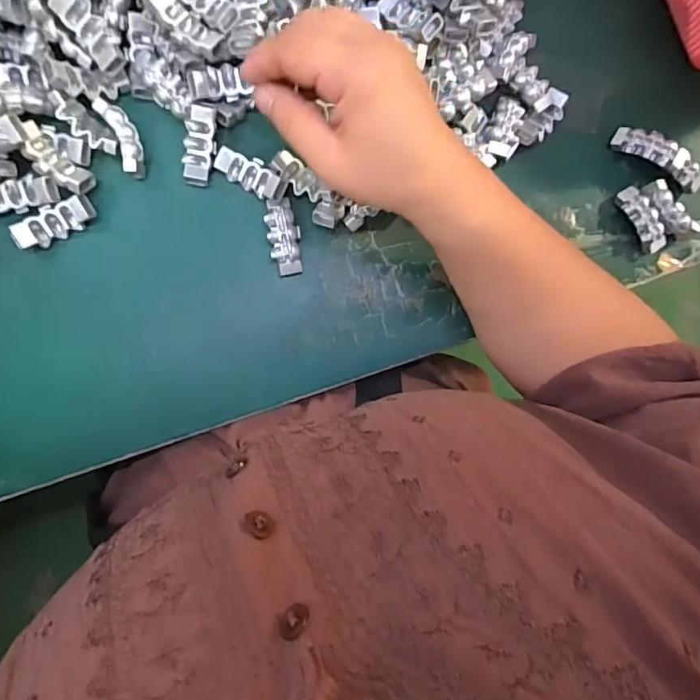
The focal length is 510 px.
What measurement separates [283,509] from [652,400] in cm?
20.7

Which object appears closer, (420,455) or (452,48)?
(420,455)

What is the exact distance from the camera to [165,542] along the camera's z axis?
0.707 feet

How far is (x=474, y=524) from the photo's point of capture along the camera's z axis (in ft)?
0.673

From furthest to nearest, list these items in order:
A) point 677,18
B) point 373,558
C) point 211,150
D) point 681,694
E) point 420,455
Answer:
point 677,18 → point 211,150 → point 420,455 → point 373,558 → point 681,694

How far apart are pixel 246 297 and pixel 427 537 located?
7.82 inches

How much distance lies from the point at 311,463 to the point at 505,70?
0.907 ft

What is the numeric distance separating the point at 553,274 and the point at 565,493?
122 millimetres

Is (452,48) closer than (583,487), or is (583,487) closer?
(583,487)

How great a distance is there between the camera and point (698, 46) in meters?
0.353

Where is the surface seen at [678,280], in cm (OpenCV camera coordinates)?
(90.8, -19.4, 141.6)

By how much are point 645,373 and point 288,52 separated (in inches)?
10.04

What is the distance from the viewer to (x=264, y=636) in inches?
7.13

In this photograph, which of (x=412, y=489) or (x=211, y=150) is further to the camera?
(x=211, y=150)

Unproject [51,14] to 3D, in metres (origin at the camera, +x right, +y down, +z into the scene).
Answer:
(-0.168, -0.189, 0.286)

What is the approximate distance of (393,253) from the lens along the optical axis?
34.5 cm

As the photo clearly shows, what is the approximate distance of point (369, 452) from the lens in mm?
240

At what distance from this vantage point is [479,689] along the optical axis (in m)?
0.167

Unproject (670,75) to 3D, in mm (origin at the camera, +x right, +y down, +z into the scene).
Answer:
(235, -201, 374)

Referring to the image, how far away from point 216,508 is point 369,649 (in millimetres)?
84

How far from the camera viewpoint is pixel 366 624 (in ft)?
0.639

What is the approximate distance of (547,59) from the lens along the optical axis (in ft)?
1.183

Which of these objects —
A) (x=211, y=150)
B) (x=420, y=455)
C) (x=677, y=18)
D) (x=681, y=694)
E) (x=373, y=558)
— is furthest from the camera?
(x=677, y=18)
